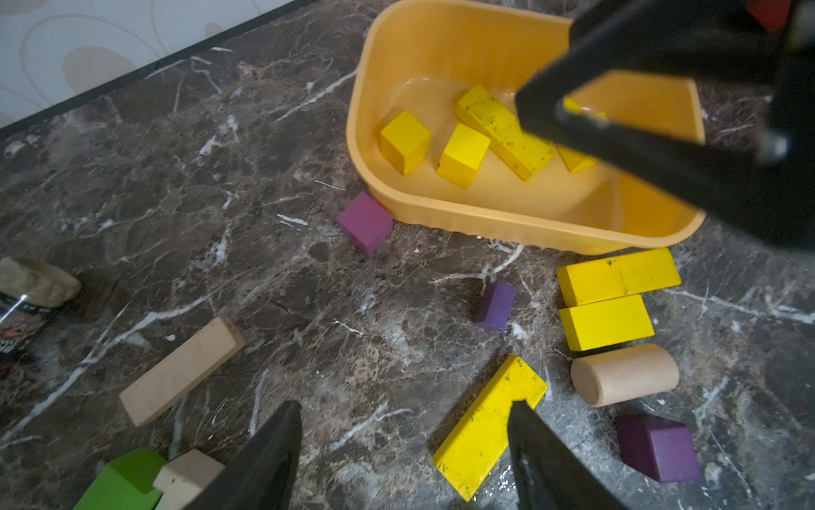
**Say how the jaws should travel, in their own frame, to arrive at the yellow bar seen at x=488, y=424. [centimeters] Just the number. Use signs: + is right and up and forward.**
[5.7, -9.7, 6.2]

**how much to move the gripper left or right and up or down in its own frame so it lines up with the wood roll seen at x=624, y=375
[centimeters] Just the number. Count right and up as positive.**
[14.8, -6.8]

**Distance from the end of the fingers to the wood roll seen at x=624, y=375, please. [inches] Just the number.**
7.1

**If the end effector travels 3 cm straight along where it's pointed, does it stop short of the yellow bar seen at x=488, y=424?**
Yes.

